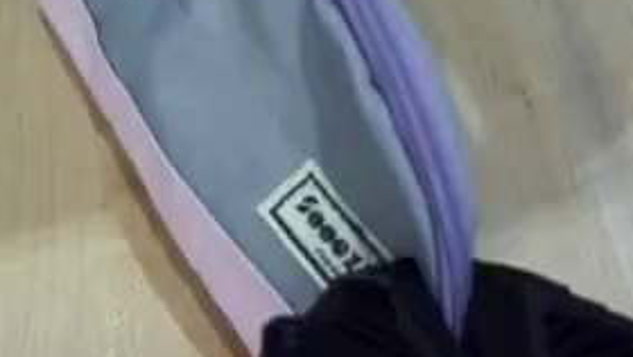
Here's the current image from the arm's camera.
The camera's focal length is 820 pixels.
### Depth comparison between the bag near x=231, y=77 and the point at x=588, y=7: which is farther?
point at x=588, y=7

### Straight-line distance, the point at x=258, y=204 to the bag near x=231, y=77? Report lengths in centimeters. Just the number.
3

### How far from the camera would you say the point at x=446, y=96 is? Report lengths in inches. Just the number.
8

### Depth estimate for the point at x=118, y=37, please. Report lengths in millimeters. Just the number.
223

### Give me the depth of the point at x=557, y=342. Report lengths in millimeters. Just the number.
170

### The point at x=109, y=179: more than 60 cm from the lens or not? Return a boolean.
False

